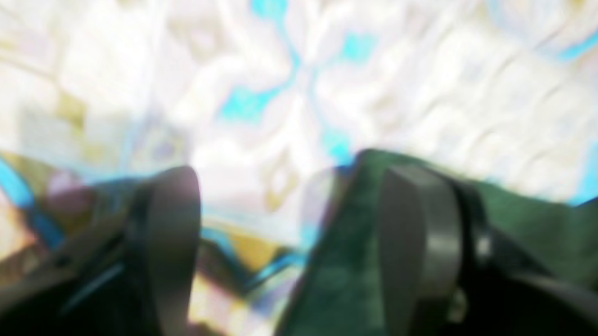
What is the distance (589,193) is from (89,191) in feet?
0.636

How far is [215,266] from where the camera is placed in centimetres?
12.8

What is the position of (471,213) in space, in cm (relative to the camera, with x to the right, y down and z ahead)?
(3.3, 0.9, 8.3)

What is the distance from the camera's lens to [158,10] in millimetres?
123

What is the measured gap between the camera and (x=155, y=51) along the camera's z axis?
12.2cm

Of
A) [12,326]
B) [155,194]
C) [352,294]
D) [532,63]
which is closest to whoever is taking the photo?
[12,326]

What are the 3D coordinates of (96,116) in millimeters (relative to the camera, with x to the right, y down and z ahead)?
(-51, -13, 116)

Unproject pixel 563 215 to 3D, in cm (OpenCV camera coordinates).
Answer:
(11.0, 2.0, 18.2)

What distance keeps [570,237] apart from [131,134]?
175 millimetres

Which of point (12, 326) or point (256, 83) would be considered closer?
point (12, 326)

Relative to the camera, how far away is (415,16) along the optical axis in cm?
15.3

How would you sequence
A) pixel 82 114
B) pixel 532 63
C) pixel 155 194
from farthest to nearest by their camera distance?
1. pixel 532 63
2. pixel 82 114
3. pixel 155 194

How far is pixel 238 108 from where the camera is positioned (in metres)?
0.131

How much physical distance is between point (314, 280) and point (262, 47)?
7.2cm

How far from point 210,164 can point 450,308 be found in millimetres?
75

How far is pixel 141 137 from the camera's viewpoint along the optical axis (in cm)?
12.0

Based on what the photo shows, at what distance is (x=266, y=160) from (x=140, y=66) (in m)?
0.042

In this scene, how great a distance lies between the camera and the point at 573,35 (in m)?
0.182

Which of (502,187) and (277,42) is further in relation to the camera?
(502,187)

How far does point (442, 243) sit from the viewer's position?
80 mm

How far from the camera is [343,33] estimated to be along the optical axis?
0.143m

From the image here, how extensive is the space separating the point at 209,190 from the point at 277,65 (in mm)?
42
